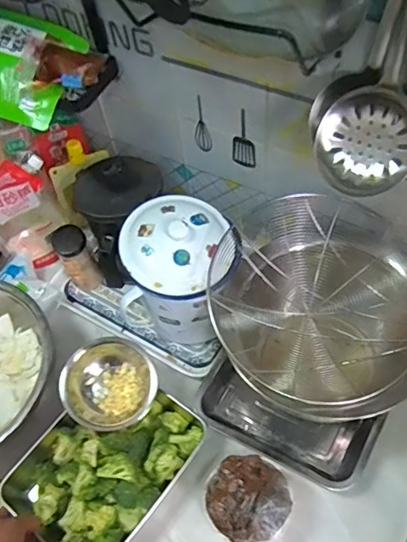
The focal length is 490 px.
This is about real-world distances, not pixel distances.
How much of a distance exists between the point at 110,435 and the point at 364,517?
36.7cm

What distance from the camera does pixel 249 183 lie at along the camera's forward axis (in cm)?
80.2

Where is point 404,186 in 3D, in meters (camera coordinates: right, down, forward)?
(0.268, -0.109, 0.666)

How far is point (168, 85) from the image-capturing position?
0.744 metres

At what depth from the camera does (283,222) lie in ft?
2.304

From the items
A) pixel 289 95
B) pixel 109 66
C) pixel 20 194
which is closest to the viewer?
pixel 289 95

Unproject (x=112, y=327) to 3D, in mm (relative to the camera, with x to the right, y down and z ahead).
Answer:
(-160, 103, 863)

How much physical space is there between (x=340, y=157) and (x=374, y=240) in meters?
0.186

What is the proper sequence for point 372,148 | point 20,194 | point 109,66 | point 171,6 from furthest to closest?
point 20,194, point 109,66, point 372,148, point 171,6

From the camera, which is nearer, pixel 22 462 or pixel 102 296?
pixel 22 462

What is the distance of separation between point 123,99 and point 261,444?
57.5 cm

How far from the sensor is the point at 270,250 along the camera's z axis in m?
0.715

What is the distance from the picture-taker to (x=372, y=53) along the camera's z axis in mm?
537

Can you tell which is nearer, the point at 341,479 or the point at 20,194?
the point at 341,479

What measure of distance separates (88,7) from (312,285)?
1.570 ft

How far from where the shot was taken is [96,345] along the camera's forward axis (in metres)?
0.713

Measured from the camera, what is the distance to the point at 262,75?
63.0cm

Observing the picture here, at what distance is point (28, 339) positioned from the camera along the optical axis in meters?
0.790

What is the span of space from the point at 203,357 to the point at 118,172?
31.4cm

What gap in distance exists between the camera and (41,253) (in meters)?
0.903

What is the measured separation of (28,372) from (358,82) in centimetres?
61.0

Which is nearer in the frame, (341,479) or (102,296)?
(341,479)

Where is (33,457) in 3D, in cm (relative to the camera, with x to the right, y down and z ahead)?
(-24.5, 26.9, 67.7)
